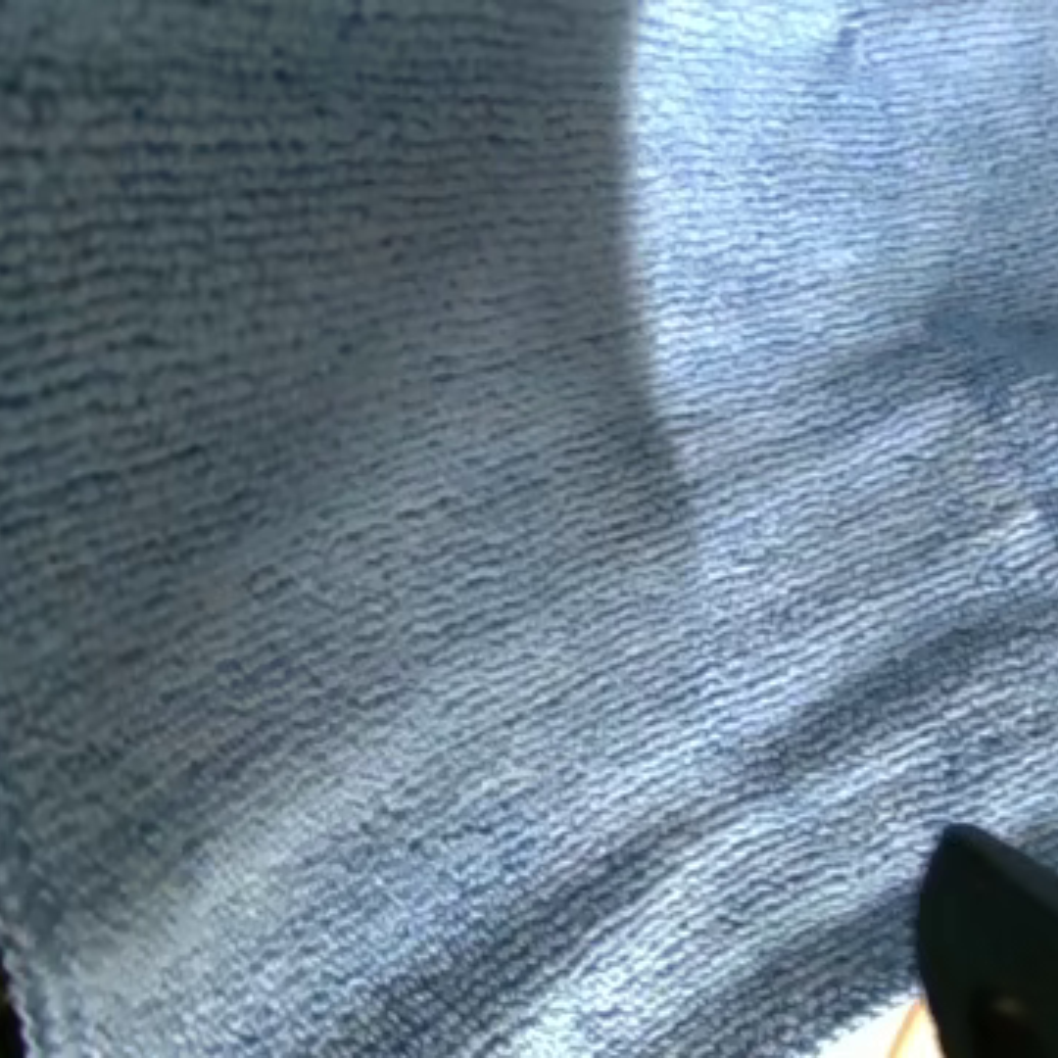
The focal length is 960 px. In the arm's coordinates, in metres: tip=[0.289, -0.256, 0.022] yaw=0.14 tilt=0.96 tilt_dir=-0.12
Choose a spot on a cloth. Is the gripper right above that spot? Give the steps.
Cloth: at (618, 454)
Spot straight below the gripper: (449, 839)
Gap right in the picture ≈ 0.040 m
Gap up in the picture ≈ 0.024 m
Picture right, in the arm's axes = (cos(yaw), sin(yaw)) = (cos(0.14), sin(0.14)) = (0.990, 0.140)
Picture up, in the arm's axes = (-sin(yaw), cos(yaw)) = (-0.140, 0.990)
Move = gap right * picture right + gap up * picture up = 0.040 * (0.990, 0.140) + 0.024 * (-0.140, 0.990) = (0.036, 0.029) m
New position = tip + move = (0.289, -0.256) + (0.036, 0.029) = (0.325, -0.227) m
Distance to move = sqrt(0.036^2 + 0.029^2) = 0.046 m
Lined up (within 0.02 m)? 0.046 >= 0.02, so no
